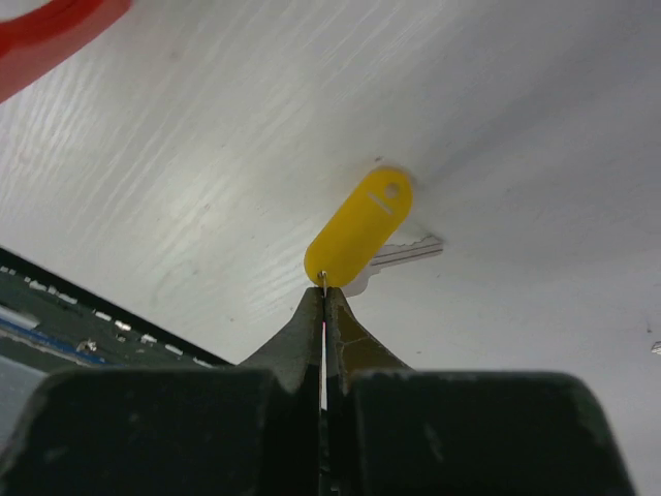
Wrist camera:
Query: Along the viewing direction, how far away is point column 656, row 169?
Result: 0.129m
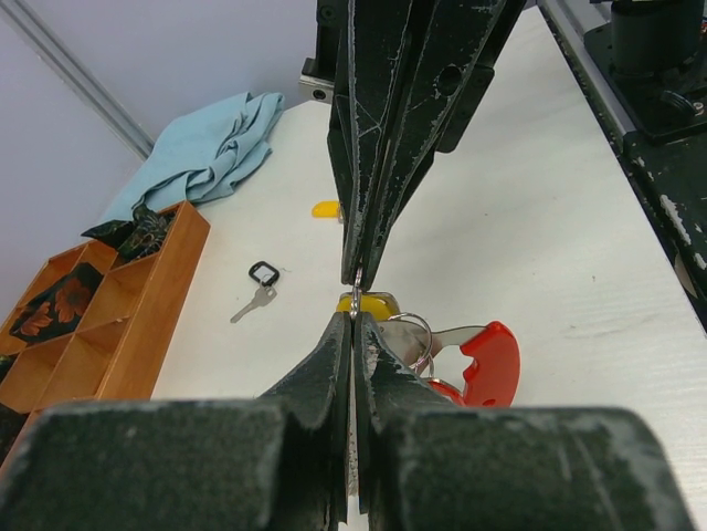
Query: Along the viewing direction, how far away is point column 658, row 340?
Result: 0.243m
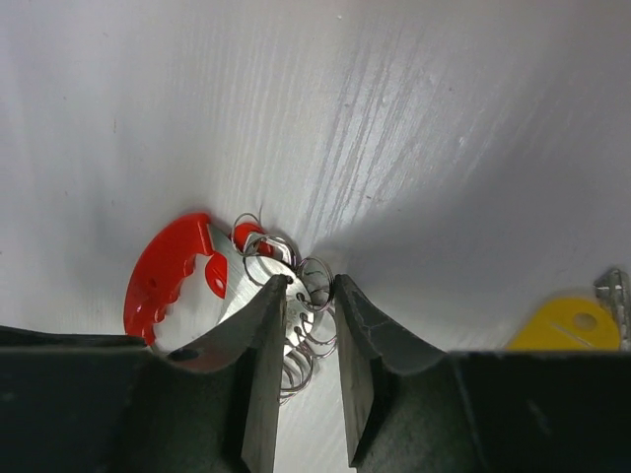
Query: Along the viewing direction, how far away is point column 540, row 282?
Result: 0.118m
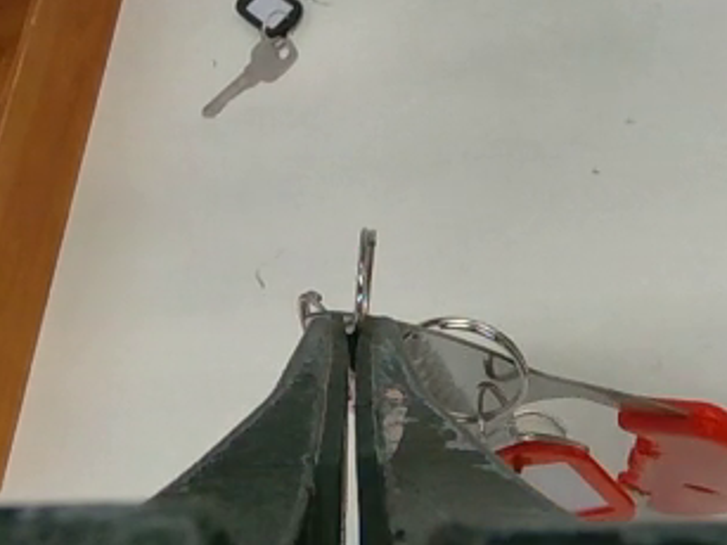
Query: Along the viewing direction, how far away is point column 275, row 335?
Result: 0.349m
